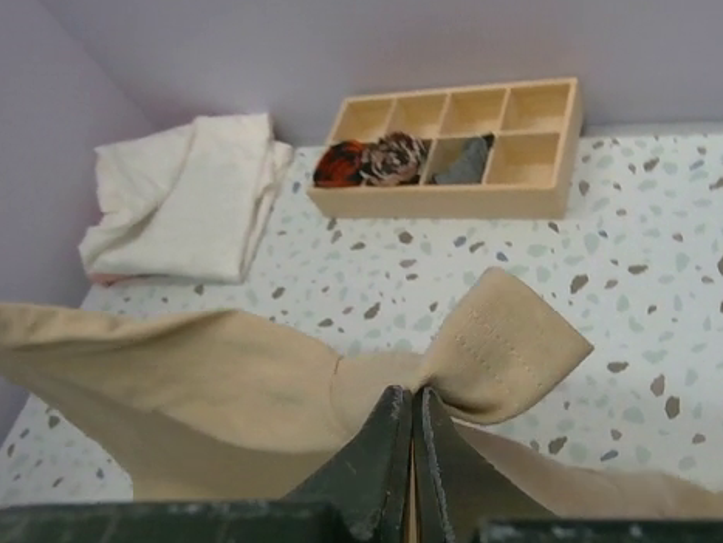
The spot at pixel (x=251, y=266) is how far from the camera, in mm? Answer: That's 819mm.
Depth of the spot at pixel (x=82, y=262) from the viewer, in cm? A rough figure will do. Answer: Approximately 88cm.
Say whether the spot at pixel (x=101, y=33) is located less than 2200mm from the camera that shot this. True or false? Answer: true
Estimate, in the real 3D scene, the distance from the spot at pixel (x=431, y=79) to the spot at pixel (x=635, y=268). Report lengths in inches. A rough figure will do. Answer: About 14in apart.
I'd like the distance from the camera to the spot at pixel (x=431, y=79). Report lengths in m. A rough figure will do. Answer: Around 0.77m.
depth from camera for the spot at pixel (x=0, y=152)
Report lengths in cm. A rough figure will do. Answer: 87cm.
